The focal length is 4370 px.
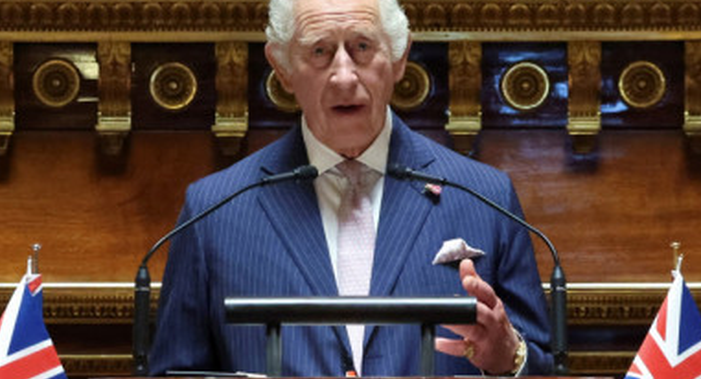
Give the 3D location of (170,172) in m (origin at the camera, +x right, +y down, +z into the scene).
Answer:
(-0.37, -0.04, 9.05)

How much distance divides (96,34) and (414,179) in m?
1.96

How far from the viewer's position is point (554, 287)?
23.3 ft

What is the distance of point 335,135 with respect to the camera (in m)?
7.75

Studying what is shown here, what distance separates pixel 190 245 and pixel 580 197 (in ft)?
5.02

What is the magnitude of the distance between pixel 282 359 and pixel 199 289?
1.08 feet

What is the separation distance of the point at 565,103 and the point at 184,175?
2.64 ft

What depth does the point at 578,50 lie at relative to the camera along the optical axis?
9.03m

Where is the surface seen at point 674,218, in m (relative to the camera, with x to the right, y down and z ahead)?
(0.67, 0.06, 9.02)

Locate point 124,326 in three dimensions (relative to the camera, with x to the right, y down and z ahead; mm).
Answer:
(-461, 279, 8918)

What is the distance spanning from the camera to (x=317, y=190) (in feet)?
25.8

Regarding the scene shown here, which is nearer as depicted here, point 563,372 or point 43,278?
point 563,372

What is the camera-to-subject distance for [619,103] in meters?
9.07

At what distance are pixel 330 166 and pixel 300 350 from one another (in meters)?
0.48

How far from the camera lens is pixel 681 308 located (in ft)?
27.0

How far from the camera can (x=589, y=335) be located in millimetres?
8914

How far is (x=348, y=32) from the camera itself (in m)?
7.62

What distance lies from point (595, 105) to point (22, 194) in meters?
1.19

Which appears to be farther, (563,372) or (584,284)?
(584,284)

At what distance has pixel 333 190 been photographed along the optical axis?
7.88 m
